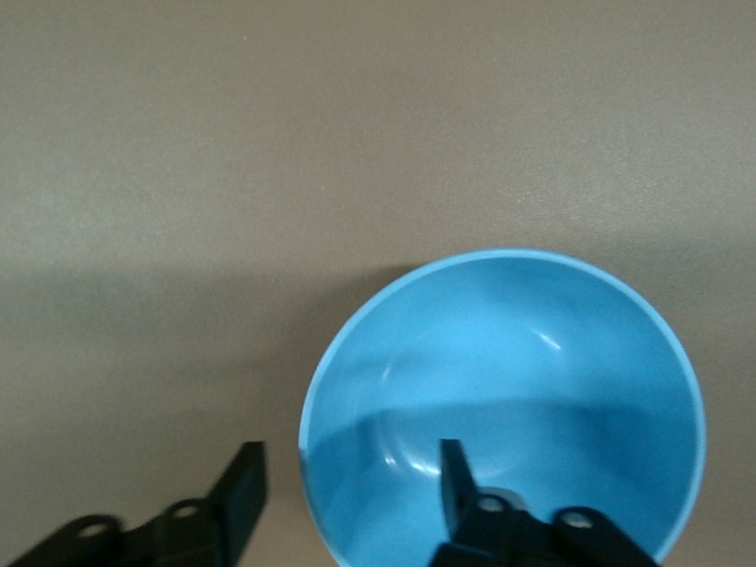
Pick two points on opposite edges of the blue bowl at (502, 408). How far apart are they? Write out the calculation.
Actual span ~ 13.4 cm
Opposite edges: (303, 411), (702, 403)
Span in the image = sqrt((702 - 303)**2 + (411 - 403)**2) = 399 px
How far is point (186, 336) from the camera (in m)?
0.20
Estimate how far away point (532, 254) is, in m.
0.15
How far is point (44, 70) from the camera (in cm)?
18.9
